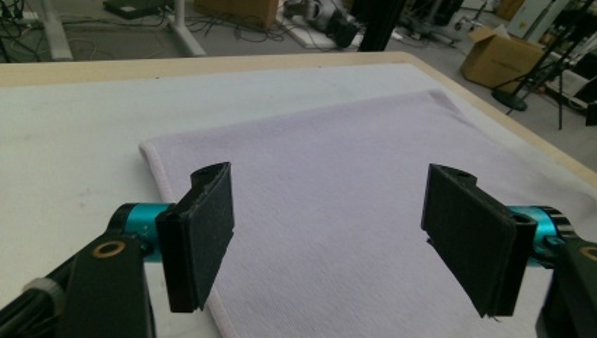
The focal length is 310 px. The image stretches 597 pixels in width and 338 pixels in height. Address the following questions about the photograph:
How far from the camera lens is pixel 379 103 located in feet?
1.196

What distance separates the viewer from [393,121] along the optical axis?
344 millimetres

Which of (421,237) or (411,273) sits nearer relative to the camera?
(411,273)

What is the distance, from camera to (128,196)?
190 millimetres

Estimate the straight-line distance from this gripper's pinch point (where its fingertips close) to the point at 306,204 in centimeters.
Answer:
11.0

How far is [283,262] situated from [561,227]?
0.139 metres

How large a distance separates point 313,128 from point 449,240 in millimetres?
216

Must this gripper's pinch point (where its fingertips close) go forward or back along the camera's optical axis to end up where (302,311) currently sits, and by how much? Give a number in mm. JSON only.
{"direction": "forward", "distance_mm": 52}

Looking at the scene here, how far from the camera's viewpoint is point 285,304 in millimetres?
166

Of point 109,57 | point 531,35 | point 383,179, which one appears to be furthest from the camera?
point 531,35

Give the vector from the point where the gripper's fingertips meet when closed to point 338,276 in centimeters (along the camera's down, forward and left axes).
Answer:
(5.8, 7.3, -1.5)

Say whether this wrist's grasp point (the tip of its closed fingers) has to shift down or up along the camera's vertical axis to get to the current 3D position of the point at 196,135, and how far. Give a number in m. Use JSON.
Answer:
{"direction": "up", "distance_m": 0.034}

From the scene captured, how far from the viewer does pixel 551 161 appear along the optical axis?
0.373 m

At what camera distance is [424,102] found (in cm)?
39.8

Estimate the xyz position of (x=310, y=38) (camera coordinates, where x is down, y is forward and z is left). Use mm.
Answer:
(-922, 2159, -83)

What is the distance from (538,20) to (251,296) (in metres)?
3.825

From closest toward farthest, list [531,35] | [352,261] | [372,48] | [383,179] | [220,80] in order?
1. [352,261]
2. [383,179]
3. [220,80]
4. [372,48]
5. [531,35]

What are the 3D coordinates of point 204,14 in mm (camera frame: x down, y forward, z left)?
(-1049, 2068, 639)

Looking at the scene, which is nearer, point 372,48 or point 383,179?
point 383,179

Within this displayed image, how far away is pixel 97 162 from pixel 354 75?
320 millimetres

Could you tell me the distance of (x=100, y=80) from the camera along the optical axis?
0.287m

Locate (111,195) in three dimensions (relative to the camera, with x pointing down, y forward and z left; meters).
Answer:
(0.016, 0.188, 0.116)

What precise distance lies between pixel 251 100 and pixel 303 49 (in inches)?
75.88

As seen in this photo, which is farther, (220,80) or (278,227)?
(220,80)

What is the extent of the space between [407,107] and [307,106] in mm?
137

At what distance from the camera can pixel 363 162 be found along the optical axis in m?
0.275

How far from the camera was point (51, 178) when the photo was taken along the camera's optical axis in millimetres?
186
